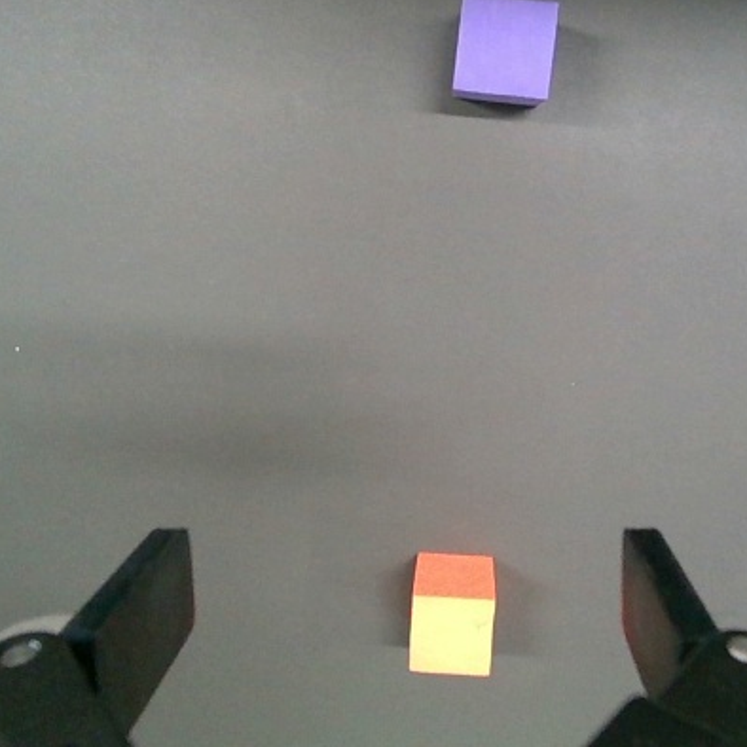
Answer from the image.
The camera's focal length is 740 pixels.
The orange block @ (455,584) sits 54.2 centimeters from the camera.
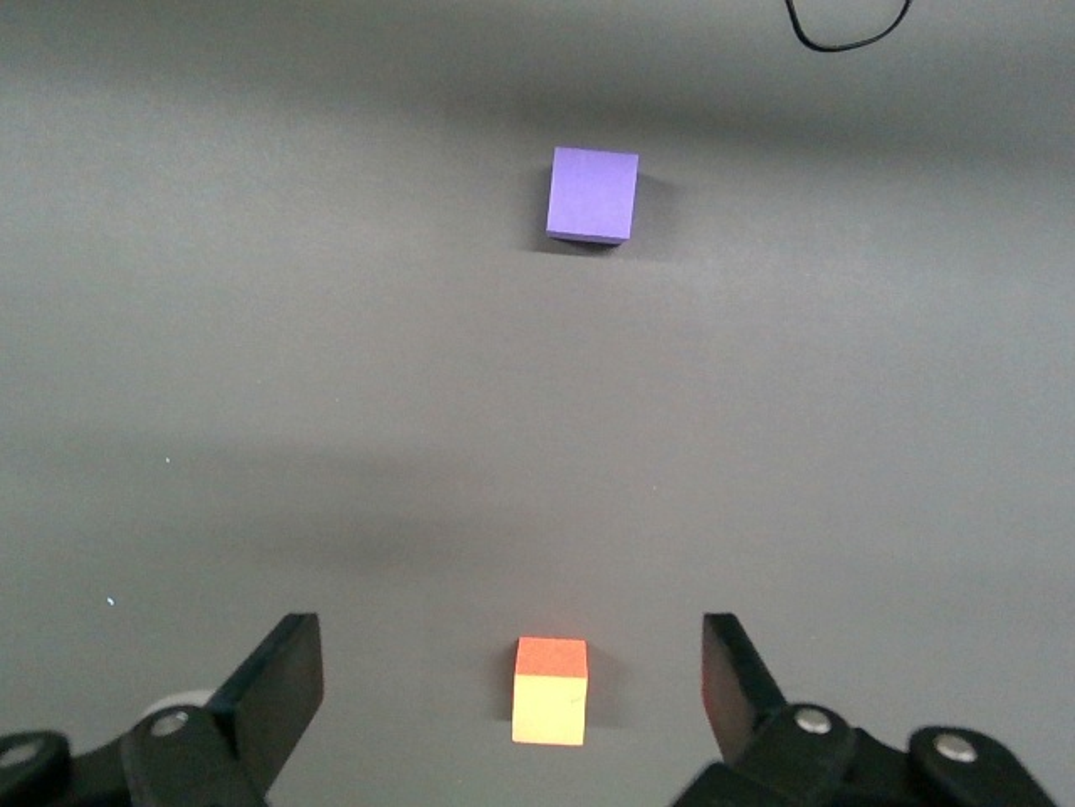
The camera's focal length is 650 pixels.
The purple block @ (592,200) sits 47.2 centimeters from the camera.
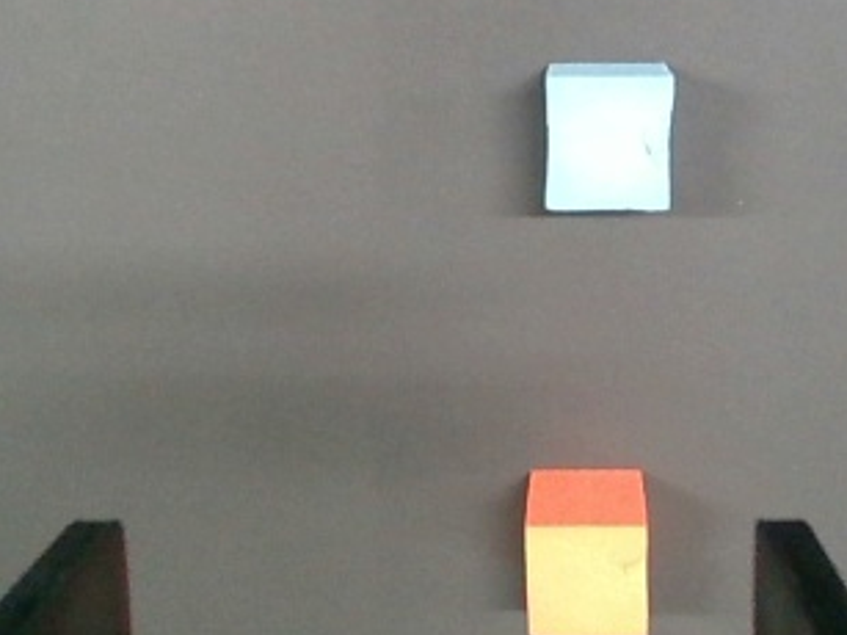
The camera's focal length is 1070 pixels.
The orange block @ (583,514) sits 53.2 centimeters from the camera.
